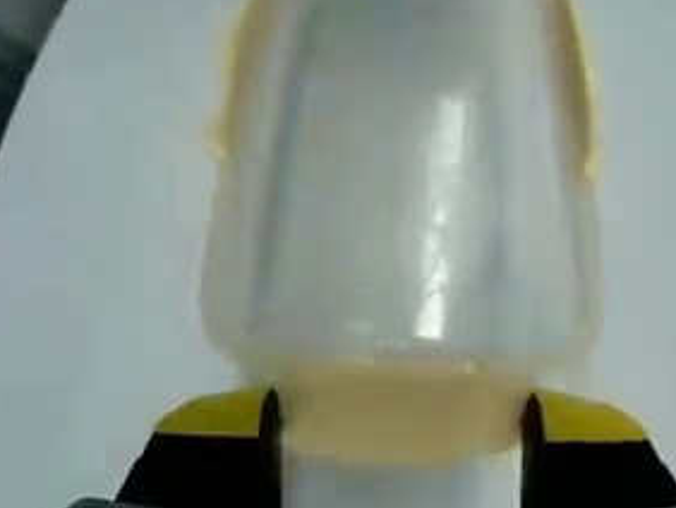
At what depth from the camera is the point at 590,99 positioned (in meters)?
0.240

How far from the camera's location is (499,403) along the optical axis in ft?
0.377

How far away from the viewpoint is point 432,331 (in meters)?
0.170

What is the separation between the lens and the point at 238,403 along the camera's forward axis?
0.106 metres

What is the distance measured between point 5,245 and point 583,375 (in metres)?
0.290

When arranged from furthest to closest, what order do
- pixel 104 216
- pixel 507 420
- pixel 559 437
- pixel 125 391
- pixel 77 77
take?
pixel 77 77
pixel 104 216
pixel 125 391
pixel 507 420
pixel 559 437

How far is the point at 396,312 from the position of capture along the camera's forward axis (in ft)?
0.556

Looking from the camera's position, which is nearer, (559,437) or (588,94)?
(559,437)

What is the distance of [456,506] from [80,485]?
0.166m

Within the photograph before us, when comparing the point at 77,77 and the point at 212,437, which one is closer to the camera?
the point at 212,437

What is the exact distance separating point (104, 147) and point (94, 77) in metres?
0.049

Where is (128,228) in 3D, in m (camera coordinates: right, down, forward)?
(-0.101, -0.009, 0.230)

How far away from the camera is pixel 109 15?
0.269m

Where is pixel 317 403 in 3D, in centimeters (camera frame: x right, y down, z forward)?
(-0.5, 3.7, 12.1)

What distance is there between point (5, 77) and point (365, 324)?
0.942ft

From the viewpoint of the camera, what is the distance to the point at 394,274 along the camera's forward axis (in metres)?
0.170

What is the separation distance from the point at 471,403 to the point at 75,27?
30.5 cm

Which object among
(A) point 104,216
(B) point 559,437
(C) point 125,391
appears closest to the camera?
(B) point 559,437

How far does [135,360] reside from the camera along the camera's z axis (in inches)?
8.38

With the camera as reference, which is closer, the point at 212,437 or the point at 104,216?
the point at 212,437

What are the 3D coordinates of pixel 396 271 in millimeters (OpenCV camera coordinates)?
(20, 6, 170)

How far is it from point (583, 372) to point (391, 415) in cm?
13.1

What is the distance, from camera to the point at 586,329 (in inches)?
8.21
